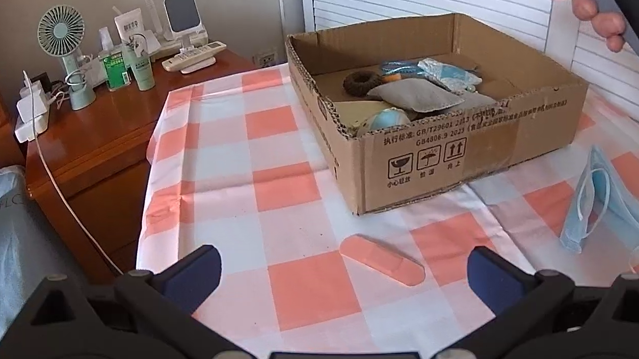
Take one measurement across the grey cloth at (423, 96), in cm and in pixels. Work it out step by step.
Actual size: about 8.7 cm
Opposite edges: (378, 86), (458, 104)
Size in pixels = sqrt((458 - 378)^2 + (104 - 86)^2) = 82 px
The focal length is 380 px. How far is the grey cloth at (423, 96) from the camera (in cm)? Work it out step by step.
Depth = focal length * actual size / size in pixels = 380 * 8.7 / 82 = 40.3 cm
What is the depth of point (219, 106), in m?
0.460
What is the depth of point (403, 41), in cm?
49.8
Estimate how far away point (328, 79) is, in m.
0.473
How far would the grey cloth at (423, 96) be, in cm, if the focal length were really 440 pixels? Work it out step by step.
Depth = focal length * actual size / size in pixels = 440 * 8.7 / 82 = 46.7 cm
